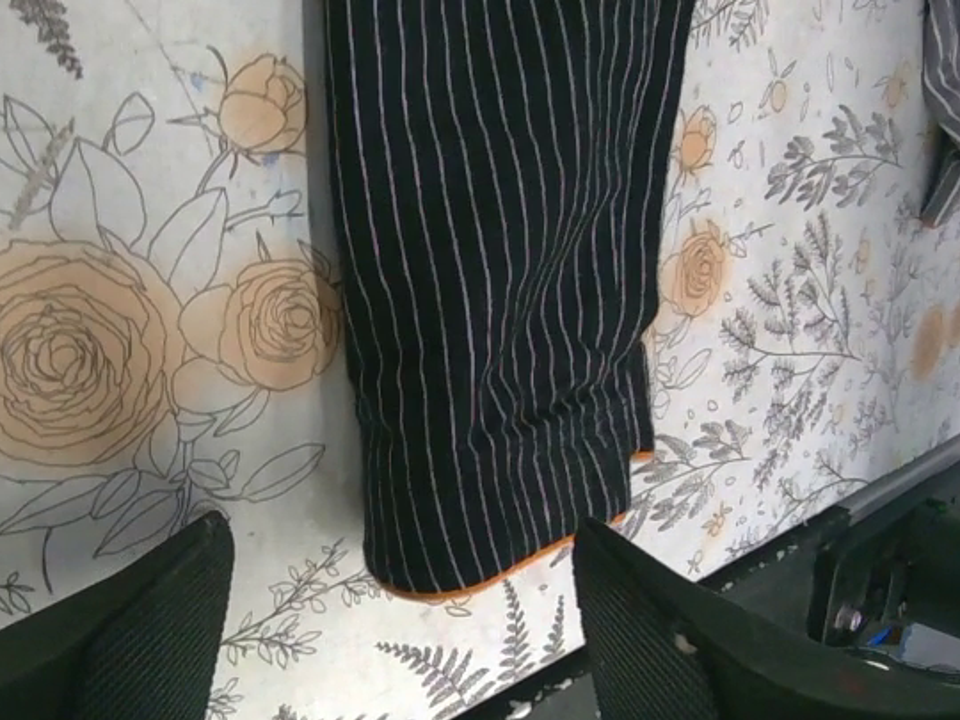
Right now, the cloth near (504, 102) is 8.5 cm from the gripper tips.
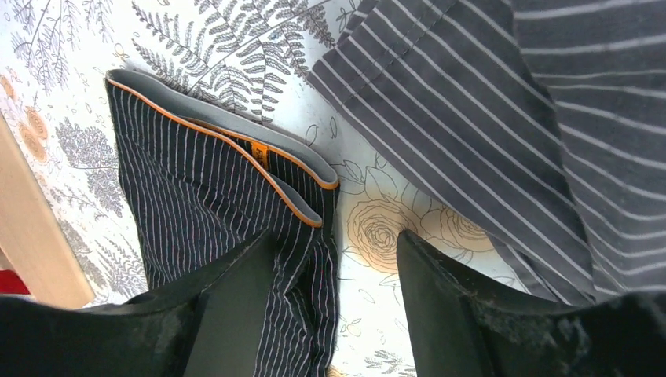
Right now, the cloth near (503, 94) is 8.5 cm from the gripper tips.
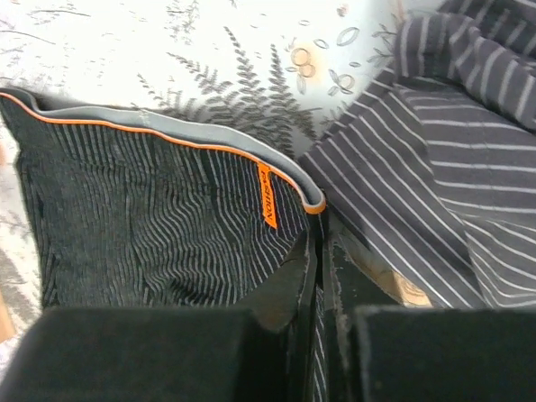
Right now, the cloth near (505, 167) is 6.9 cm from the gripper tips.
